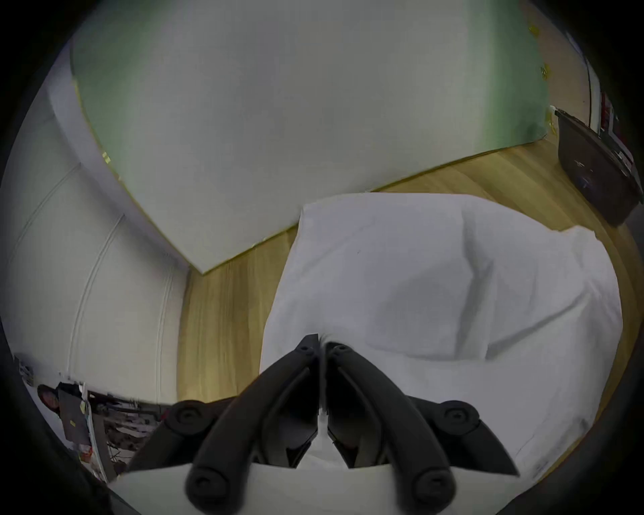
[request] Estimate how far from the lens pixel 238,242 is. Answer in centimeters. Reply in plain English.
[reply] The camera is 33 cm from pixel 238,242.
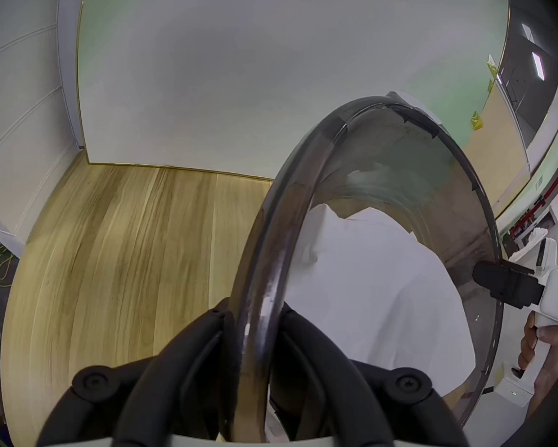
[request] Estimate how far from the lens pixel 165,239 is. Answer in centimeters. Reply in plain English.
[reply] The camera is 32 cm from pixel 165,239.
